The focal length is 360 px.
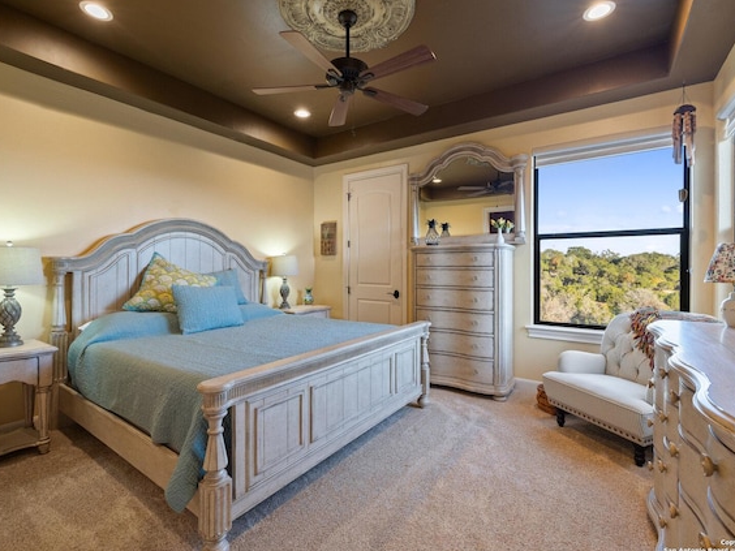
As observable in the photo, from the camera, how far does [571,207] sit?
3.52 m

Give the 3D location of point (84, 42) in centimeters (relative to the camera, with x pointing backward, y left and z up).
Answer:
(-267, 212, 175)

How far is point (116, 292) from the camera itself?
3005 millimetres

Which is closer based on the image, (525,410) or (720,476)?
(720,476)

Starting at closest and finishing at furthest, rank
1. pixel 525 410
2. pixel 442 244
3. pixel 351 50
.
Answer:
pixel 351 50 → pixel 525 410 → pixel 442 244

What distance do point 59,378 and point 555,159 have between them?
457cm

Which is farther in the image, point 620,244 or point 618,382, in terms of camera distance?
point 620,244

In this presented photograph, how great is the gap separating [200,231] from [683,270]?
14.2 ft

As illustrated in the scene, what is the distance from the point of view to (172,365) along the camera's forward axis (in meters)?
1.85

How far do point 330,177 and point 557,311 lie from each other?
3.22m

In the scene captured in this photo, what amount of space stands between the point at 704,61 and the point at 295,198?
4017mm

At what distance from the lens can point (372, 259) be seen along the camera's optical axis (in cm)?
457

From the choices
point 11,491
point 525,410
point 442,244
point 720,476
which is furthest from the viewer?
point 442,244

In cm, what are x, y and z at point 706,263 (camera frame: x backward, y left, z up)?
(-287, -262, 9)

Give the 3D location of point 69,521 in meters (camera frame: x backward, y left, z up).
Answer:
(-1.70, 1.43, -1.18)

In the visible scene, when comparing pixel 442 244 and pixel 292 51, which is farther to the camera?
pixel 442 244

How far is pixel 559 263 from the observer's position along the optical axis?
11.8 ft

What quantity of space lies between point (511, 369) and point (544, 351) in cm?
35

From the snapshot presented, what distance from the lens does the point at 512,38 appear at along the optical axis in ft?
8.87

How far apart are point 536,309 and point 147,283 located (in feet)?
11.8

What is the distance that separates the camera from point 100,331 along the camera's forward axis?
246 cm

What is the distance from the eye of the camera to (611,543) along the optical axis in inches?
63.7

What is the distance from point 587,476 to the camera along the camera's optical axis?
2.14 metres
